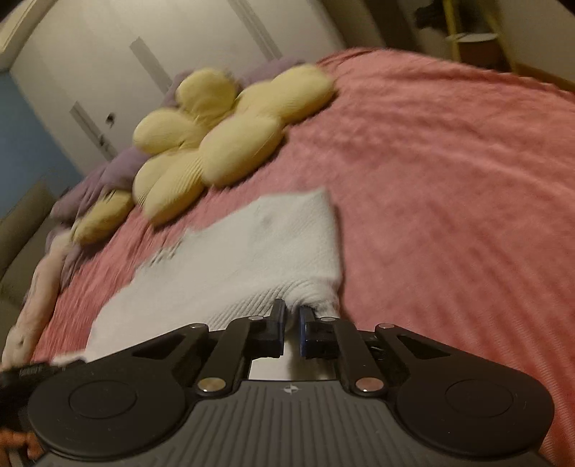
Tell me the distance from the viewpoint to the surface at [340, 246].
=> 202 mm
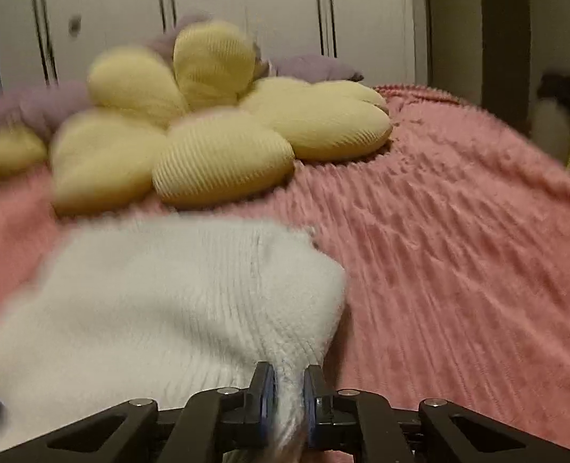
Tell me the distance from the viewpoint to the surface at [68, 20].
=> 1816 mm
